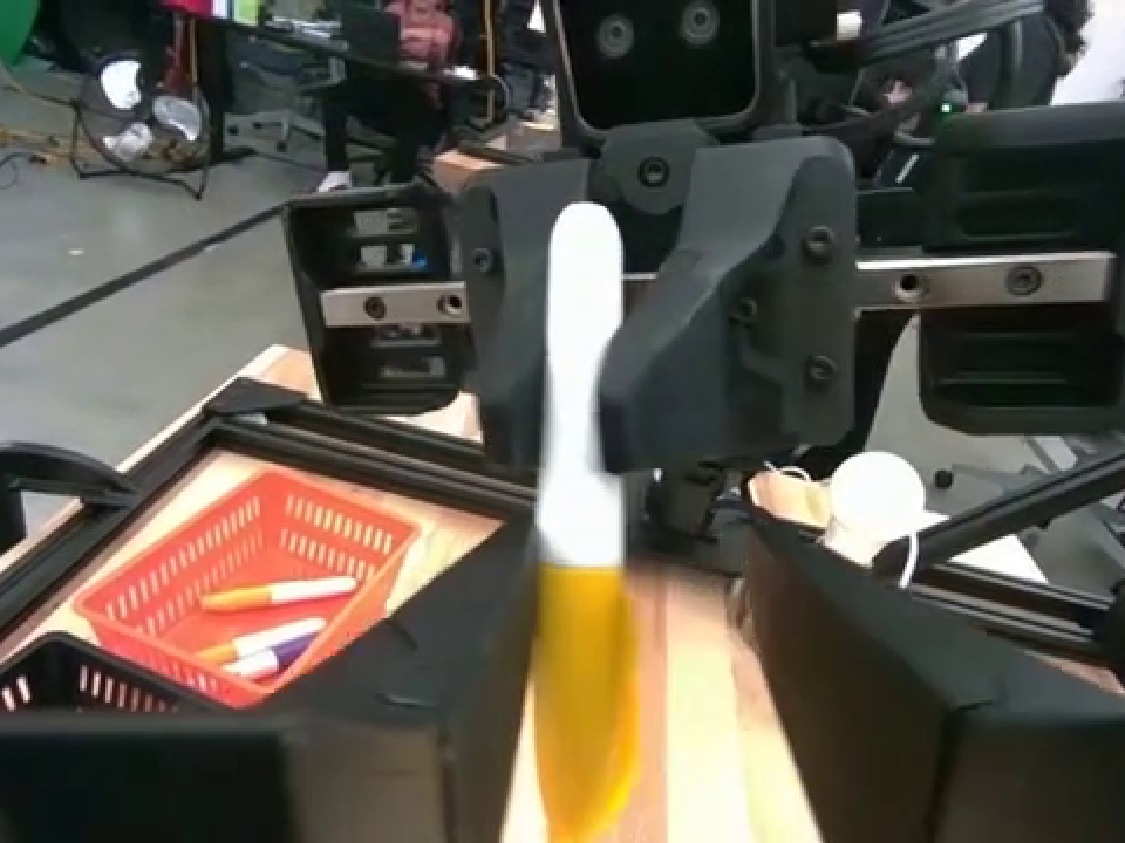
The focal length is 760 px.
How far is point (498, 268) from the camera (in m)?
0.153
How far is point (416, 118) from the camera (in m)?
3.681
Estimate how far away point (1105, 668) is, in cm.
59.2
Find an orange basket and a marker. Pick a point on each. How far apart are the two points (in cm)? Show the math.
Orange basket: at (284, 530), depth ≈ 49.3 cm
Marker: at (587, 633), depth ≈ 9.9 cm
Offset across the image ≈ 19.7 cm
Depth offset = 49.3 - 9.9 = 39.4 cm
Total distance = sqrt(offset across the image^2 + depth offset^2) = sqrt(19.7^2 + 39.4^2) = 44.1 cm
